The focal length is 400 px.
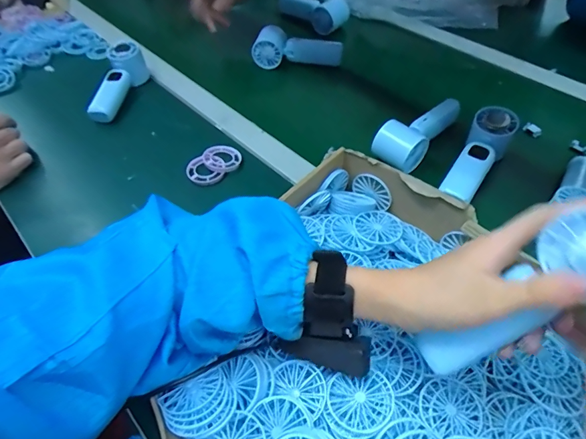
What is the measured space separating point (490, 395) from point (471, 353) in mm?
99

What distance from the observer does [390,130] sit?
0.522 meters

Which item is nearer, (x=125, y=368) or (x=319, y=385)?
(x=125, y=368)

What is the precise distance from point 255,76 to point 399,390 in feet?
2.060

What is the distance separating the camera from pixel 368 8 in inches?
33.87

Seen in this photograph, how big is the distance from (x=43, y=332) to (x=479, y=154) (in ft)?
1.628

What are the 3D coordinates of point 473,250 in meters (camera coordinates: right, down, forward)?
(0.121, 0.021, 0.271)

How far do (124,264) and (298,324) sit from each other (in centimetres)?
13.1

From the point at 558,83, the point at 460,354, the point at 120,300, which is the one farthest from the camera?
the point at 558,83

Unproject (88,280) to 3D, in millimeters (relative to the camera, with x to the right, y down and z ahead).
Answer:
(-134, 40, 265)

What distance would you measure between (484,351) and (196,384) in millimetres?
213

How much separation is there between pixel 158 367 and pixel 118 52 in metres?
0.523

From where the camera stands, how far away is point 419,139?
0.511m

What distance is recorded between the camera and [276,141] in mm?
628

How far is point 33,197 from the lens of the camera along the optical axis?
519 mm

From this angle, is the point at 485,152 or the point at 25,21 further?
the point at 25,21

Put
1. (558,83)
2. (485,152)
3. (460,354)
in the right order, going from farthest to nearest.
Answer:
(558,83) → (485,152) → (460,354)

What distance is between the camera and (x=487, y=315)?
25.6cm

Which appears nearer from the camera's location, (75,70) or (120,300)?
(120,300)

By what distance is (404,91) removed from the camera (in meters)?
1.121

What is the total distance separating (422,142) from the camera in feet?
1.702

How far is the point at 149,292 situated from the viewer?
27.4 cm

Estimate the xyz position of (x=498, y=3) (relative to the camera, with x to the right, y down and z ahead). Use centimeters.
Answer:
(41.6, -43.6, 81.5)
